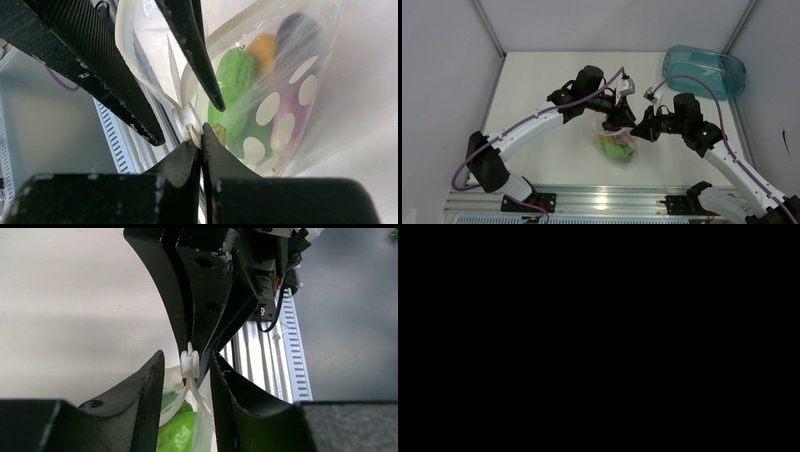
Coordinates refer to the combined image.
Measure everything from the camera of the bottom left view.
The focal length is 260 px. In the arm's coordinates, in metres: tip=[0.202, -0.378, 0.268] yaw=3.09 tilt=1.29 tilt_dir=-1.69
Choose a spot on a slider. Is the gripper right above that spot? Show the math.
Slider: pixel (191, 363)
Spot straight below the gripper: (183, 352)
Offset right in the image ~ 0.004 m
Offset up in the image ~ -0.006 m
Image right, in the arm's axes = (cos(yaw), sin(yaw)) = (cos(3.09), sin(3.09)) = (-0.999, 0.052)
Image up, in the arm's axes = (-sin(yaw), cos(yaw)) = (-0.052, -0.999)
Move = offset right * image right + offset up * image up = 0.004 * (-0.999, 0.052) + (-0.006) * (-0.052, -0.999) = (-0.004, 0.006) m
New position = tip + move = (0.202, -0.378) + (-0.004, 0.006) = (0.198, -0.372) m
Length of the move = sqrt((-0.004)**2 + 0.006**2) = 0.007 m
Lined up (within 0.02 m)? 0.007 < 0.02, so yes
